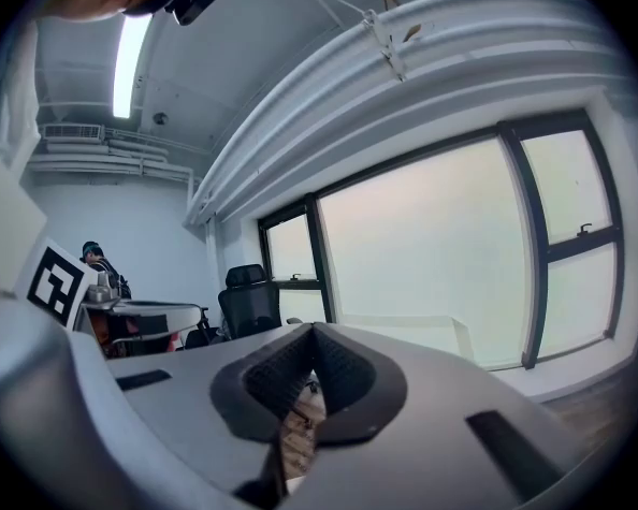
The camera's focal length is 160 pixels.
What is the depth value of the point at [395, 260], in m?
1.238
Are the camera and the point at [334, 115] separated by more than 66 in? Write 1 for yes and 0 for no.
0
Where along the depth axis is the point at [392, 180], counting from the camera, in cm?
117.6
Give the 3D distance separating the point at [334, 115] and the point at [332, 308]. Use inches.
63.6
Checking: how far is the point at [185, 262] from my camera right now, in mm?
2230
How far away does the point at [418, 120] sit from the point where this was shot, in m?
0.701
